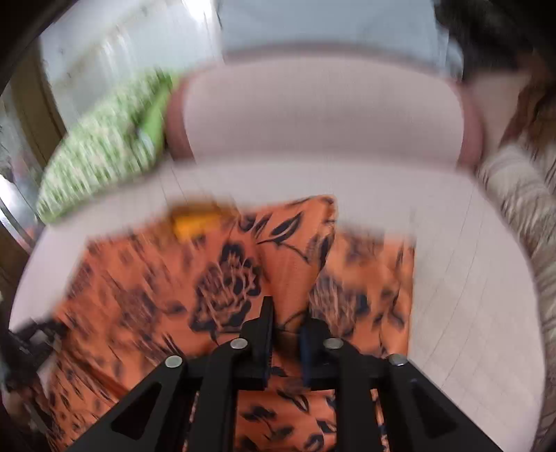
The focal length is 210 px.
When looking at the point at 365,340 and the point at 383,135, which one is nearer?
the point at 365,340

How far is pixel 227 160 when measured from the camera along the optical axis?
0.404 meters

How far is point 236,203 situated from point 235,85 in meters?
0.275

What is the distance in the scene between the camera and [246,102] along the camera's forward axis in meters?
0.360

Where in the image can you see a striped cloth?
(521, 208)

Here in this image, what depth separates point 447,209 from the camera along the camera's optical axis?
259mm

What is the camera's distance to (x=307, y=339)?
0.084m

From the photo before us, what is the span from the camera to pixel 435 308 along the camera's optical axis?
0.566 ft

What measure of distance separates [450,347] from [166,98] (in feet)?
2.370

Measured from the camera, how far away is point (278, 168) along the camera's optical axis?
14.06 inches

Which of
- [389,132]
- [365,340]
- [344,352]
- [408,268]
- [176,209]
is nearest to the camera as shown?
[344,352]

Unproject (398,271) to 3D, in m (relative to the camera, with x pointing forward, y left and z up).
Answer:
(0.181, -0.112, -0.026)

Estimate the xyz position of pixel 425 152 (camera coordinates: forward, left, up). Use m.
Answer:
(0.344, -0.305, 0.192)

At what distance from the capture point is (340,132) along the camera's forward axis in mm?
365

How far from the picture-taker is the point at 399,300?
16.1 cm

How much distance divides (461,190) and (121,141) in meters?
0.707

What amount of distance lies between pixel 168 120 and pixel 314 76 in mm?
351

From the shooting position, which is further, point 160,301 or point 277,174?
point 277,174
